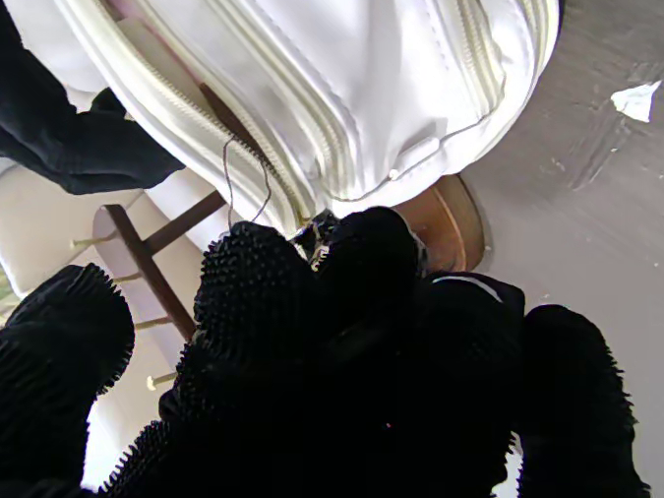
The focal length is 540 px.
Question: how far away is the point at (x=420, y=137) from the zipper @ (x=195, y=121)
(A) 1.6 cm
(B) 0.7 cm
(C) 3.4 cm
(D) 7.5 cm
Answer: (D)

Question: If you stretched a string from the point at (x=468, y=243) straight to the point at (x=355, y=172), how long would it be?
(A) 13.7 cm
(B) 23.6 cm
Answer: (A)

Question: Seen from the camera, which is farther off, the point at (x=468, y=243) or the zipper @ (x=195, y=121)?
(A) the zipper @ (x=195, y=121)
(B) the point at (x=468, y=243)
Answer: (B)

